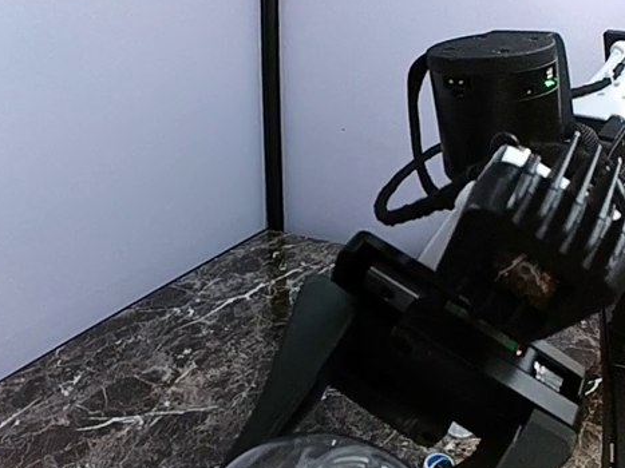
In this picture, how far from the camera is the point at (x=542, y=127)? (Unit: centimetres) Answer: 17 cm
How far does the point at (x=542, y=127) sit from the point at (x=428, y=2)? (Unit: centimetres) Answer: 75 cm
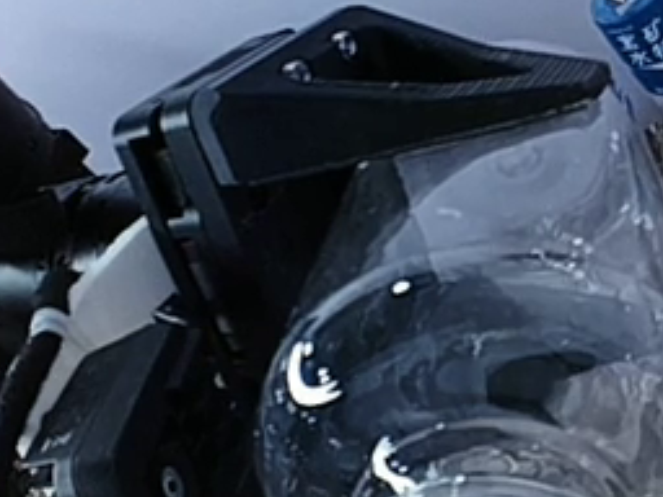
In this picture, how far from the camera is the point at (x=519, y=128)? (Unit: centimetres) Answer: 17 cm
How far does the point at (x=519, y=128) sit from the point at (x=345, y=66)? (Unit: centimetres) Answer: 5 cm
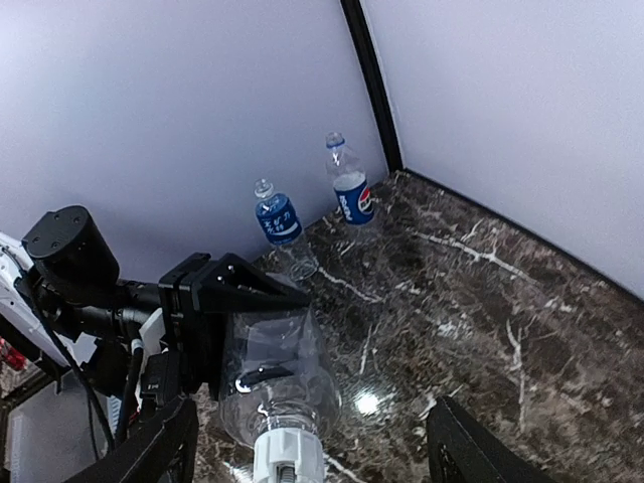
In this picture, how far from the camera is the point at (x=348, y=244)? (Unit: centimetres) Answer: 69 cm
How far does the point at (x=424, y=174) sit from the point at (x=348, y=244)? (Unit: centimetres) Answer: 28 cm
